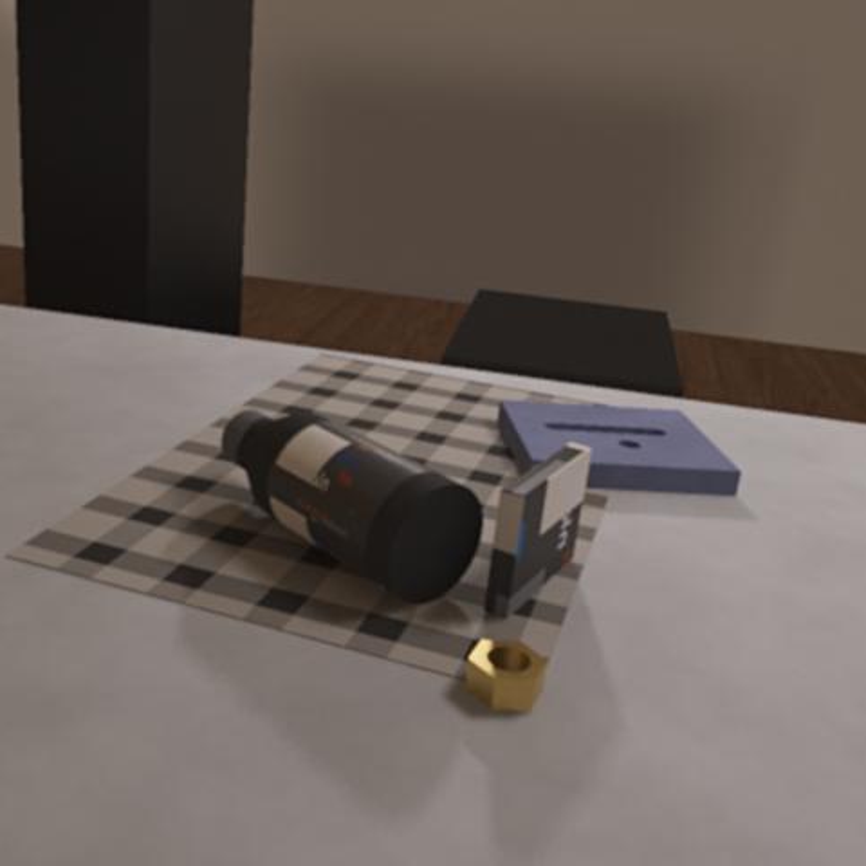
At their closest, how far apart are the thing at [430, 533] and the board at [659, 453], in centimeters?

11.1 centimetres.

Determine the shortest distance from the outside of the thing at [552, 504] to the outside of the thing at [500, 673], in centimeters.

3.8 centimetres.

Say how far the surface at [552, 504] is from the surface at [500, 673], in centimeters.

10.0 centimetres.

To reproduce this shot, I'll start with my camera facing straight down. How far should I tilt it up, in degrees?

70°.

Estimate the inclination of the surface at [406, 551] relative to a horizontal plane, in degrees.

90°.

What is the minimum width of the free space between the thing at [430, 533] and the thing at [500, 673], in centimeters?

4.8 centimetres.

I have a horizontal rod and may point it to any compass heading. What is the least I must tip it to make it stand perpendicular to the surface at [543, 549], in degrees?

0°.

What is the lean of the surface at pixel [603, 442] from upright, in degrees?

87°.

